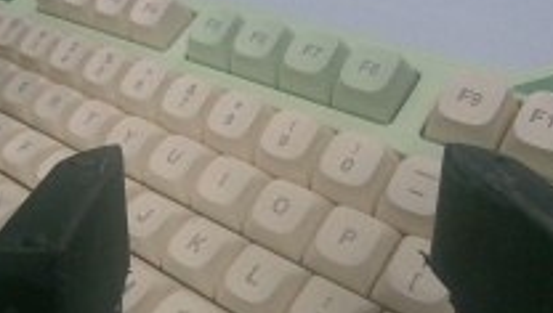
How far does the camera sit from point x=1, y=298? 69 millimeters
Depth estimate for point x=184, y=133, please. 174 millimeters
From the camera's viewpoint, is point x=301, y=293 closer in than point x=120, y=128? Write 1 for yes and 0 for no. 1
which is nearer, point x=432, y=173 or point x=43, y=83 point x=432, y=173
How far is point x=9, y=144 from where the picture was taken? 184 millimeters
Distance of point x=301, y=293 relative to point x=1, y=298? 75 millimeters
